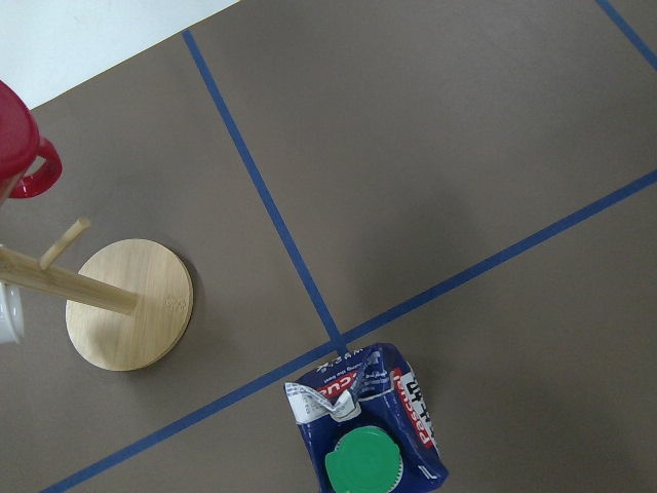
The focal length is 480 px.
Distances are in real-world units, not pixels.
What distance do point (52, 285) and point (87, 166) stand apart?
0.22 metres

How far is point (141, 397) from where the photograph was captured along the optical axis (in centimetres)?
44.8

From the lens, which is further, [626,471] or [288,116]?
[288,116]

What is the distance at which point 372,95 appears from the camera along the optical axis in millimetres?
499

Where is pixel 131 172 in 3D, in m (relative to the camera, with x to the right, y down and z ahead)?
(-0.212, -0.083, 0.514)

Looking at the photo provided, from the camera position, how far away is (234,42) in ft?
1.77

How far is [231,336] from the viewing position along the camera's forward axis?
0.45m

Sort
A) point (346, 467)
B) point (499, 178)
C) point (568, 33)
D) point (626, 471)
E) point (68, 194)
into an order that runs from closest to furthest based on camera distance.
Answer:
point (346, 467) < point (626, 471) < point (499, 178) < point (568, 33) < point (68, 194)

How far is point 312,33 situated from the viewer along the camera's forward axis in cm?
52.9

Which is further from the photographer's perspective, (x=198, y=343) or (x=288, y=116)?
(x=288, y=116)

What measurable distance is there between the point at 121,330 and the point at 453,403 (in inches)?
12.30

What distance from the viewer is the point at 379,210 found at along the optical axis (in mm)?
465

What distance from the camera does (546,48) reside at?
485 millimetres

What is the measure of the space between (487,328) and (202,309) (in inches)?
10.45

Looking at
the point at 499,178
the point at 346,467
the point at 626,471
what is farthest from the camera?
the point at 499,178

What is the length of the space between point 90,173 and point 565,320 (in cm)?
49.9

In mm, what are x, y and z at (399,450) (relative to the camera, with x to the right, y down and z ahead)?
(35, 99, 234)

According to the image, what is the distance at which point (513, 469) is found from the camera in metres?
0.39

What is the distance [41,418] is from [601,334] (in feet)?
1.70

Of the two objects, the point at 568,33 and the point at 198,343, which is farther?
the point at 568,33

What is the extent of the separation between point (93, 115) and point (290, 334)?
340 mm

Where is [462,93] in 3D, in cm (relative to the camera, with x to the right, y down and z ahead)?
(13.5, -15.8, 48.4)

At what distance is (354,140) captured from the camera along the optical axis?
1.600 ft
